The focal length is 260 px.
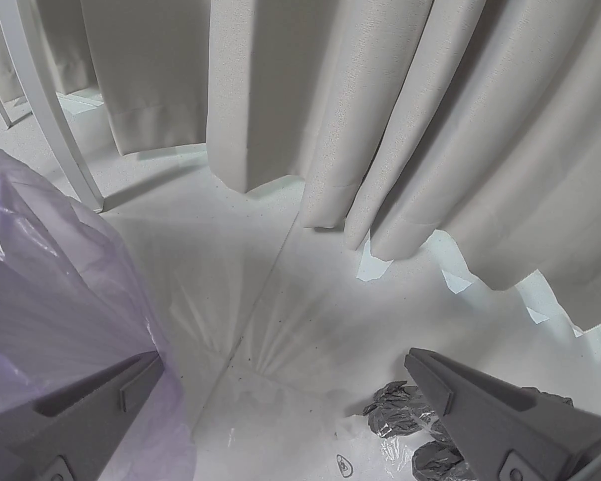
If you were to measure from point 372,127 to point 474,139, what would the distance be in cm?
9.0

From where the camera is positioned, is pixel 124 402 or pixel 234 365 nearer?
pixel 124 402

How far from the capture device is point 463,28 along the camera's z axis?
0.122 meters

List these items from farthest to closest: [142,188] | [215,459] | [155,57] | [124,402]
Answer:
[142,188], [155,57], [215,459], [124,402]

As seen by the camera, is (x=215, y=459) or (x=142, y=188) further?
(x=142, y=188)

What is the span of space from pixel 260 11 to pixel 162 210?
0.286 m

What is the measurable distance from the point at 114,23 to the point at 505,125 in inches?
17.01

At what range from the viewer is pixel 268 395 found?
24.7 centimetres

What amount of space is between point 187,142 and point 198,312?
0.285 meters

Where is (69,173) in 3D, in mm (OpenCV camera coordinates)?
(-292, -82, 246)

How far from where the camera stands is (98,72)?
0.793 ft

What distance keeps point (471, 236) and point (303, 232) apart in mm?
249

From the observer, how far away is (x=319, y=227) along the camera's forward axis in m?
0.338

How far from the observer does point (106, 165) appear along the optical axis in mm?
364

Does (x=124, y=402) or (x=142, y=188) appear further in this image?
(x=142, y=188)

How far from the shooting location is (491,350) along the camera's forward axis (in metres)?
0.311

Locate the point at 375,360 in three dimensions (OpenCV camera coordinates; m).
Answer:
(0.089, 0.141, 0.285)

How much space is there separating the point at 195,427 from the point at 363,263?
0.936ft

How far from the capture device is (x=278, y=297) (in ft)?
1.013

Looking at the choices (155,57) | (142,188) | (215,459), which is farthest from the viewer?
(142,188)

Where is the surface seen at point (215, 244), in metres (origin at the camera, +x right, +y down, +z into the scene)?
(-0.113, 0.006, 0.331)

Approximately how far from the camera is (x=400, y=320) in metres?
0.319

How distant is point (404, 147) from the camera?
0.683 ft
